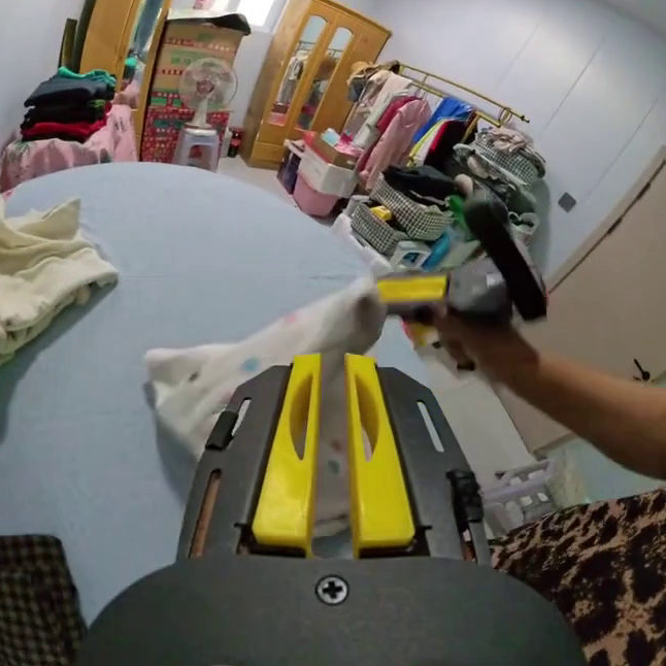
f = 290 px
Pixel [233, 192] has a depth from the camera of 81 cm.
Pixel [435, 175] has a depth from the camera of 153 cm.
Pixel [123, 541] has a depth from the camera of 23 cm.
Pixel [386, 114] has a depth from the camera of 200 cm.
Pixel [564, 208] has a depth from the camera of 165 cm.
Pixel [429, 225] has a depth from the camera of 164 cm.
